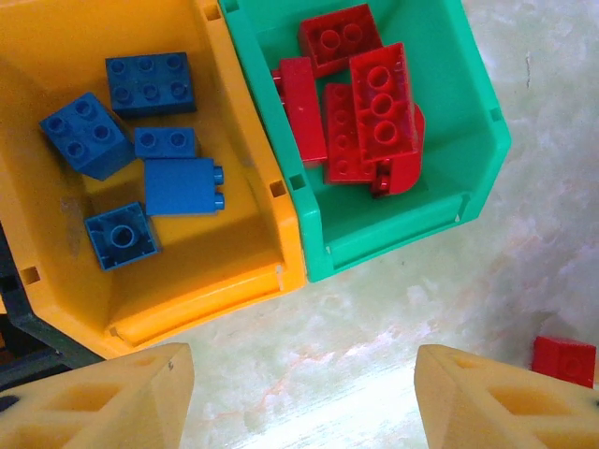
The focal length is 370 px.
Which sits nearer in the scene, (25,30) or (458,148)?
(25,30)

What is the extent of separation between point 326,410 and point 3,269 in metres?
0.206

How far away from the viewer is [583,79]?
11.43 inches

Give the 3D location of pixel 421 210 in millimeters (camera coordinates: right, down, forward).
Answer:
(73, -8, 220)

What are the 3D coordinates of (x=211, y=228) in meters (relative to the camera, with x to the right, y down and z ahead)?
(-0.057, 0.003, 0.242)

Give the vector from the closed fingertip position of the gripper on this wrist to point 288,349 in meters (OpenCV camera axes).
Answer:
(-0.008, 0.056, 0.155)

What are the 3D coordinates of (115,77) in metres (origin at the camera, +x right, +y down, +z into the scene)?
(-0.109, -0.087, 0.217)

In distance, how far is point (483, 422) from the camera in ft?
0.198

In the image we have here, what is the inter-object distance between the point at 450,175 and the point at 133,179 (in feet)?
0.672

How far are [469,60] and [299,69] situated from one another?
9.4 cm

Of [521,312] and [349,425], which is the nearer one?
[349,425]

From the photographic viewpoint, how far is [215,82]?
210 millimetres

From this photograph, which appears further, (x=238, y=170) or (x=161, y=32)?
(x=238, y=170)

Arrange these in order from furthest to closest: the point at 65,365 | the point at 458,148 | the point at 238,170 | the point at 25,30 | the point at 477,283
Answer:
the point at 477,283 → the point at 238,170 → the point at 458,148 → the point at 65,365 → the point at 25,30

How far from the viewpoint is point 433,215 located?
226 millimetres

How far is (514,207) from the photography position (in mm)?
278

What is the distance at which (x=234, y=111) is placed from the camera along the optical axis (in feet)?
0.567

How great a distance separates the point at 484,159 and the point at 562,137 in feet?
0.448

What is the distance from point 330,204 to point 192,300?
111 mm

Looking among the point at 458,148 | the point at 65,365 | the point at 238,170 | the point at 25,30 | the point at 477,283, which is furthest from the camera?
the point at 477,283

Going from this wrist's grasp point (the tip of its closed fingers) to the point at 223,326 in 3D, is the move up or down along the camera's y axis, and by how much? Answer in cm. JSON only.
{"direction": "down", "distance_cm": 3.9}

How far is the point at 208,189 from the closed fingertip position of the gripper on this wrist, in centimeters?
13.7

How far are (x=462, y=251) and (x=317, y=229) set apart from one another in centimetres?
14.2

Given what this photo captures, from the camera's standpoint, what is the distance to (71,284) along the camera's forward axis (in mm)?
173

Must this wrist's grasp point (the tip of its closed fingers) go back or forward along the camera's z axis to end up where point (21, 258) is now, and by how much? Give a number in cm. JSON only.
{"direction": "forward", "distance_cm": 6.0}

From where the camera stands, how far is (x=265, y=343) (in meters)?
0.249

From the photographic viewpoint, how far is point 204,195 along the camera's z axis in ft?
0.693
